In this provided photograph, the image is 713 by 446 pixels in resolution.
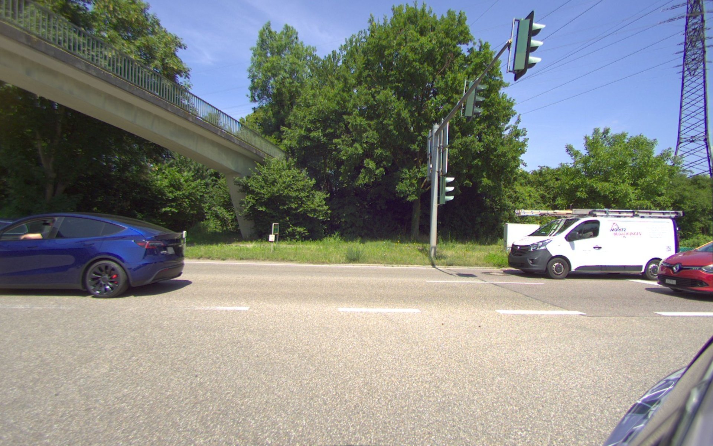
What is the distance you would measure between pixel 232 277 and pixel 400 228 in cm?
1874

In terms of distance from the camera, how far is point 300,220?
22.5m

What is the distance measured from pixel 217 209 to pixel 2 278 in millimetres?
20763

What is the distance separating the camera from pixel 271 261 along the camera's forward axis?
1396 centimetres

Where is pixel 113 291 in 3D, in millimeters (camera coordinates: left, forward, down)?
(4530, 6996, 1334)

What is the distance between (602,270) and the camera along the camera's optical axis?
1133 cm

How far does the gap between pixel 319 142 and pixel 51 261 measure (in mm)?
16509

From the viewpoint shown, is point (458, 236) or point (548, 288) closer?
point (548, 288)

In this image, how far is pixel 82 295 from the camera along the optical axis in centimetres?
707

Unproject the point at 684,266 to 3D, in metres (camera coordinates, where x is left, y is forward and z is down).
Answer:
(-7.72, 8.55, 1.06)

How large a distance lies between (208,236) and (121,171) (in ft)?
44.2

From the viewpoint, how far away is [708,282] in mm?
7922

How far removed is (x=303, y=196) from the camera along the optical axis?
879 inches

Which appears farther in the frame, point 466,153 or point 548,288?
point 466,153

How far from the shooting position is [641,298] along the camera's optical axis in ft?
26.0

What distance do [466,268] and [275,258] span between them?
723cm

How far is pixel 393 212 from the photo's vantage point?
2897 centimetres

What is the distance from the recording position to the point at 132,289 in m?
7.09

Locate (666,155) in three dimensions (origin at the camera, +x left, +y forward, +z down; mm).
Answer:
(-20198, 23636, -3883)

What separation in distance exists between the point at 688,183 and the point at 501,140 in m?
14.6

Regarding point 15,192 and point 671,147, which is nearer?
point 15,192

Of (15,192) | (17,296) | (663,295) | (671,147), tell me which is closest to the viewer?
(17,296)

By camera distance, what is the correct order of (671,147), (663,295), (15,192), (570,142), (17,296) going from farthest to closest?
(570,142) → (671,147) → (15,192) → (663,295) → (17,296)
